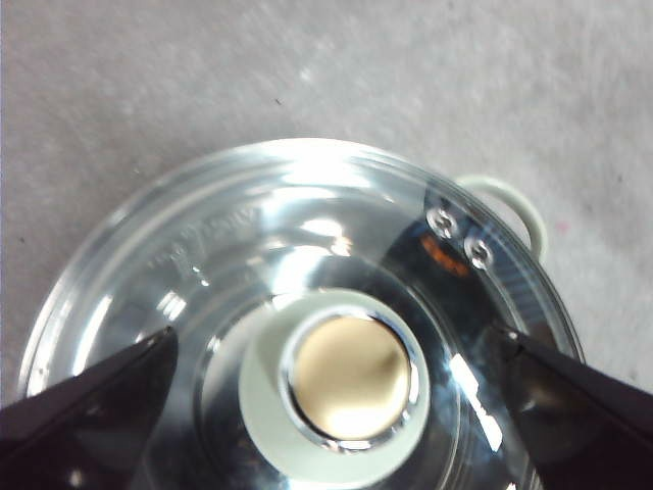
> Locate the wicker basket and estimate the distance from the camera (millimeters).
I don't see a wicker basket.
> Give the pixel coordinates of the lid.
(x=205, y=265)
